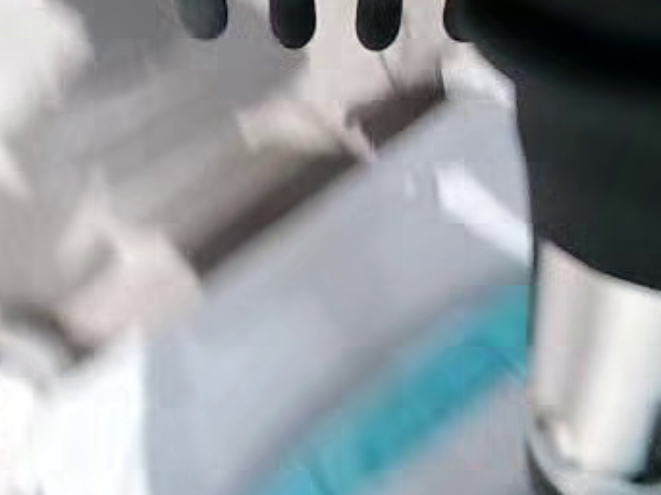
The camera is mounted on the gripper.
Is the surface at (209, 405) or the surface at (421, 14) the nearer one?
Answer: Looking at the surface at (209, 405) and the surface at (421, 14), the camera sits closer to the surface at (209, 405).
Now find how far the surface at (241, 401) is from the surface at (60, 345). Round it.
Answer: The distance from the surface at (60, 345) to the surface at (241, 401) is 33 centimetres.
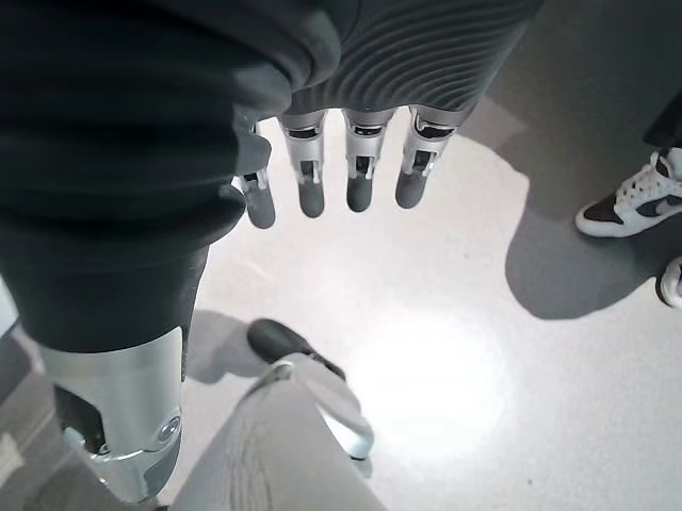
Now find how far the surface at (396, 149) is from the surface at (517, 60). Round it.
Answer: The distance from the surface at (517, 60) to the surface at (396, 149) is 33 centimetres.
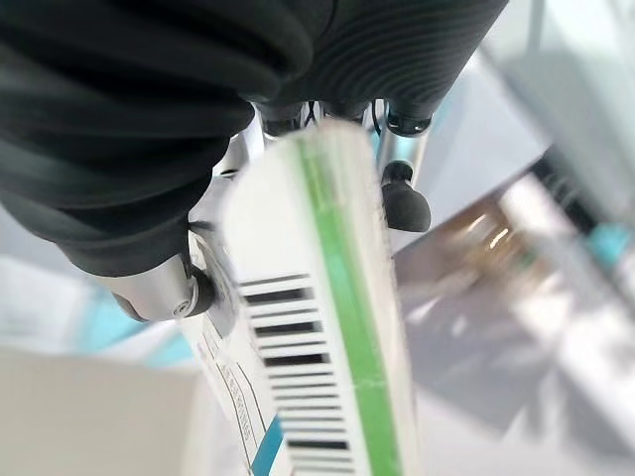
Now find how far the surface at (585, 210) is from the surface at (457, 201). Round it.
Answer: The distance from the surface at (457, 201) to the surface at (585, 210) is 8 centimetres.
